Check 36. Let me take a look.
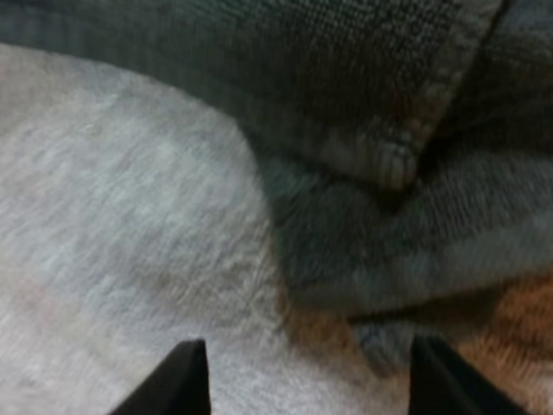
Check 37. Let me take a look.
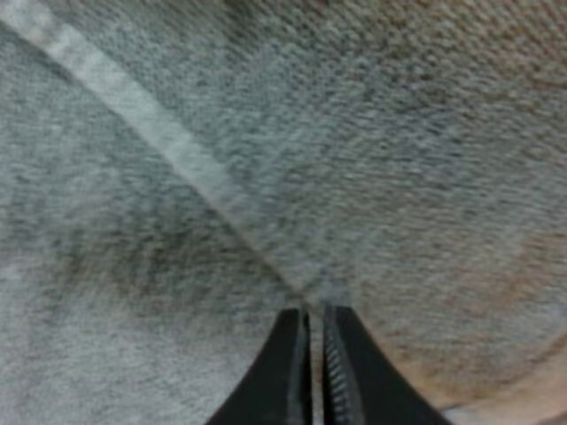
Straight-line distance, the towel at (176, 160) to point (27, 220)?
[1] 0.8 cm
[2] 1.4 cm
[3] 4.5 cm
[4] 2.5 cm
[3] 4.5 cm

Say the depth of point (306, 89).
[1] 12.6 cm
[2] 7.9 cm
[1] 12.6 cm

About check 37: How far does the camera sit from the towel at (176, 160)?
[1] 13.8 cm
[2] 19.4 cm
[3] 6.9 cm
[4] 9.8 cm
[1] 13.8 cm

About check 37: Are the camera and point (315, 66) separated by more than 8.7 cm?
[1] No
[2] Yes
[2] Yes

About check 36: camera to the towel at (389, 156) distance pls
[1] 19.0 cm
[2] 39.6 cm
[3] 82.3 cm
[1] 19.0 cm

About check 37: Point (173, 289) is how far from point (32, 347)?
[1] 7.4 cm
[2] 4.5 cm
[2] 4.5 cm

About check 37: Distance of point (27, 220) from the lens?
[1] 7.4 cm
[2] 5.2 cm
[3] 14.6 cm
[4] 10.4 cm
[3] 14.6 cm

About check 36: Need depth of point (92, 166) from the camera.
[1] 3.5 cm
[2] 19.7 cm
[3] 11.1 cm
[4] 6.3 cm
[2] 19.7 cm

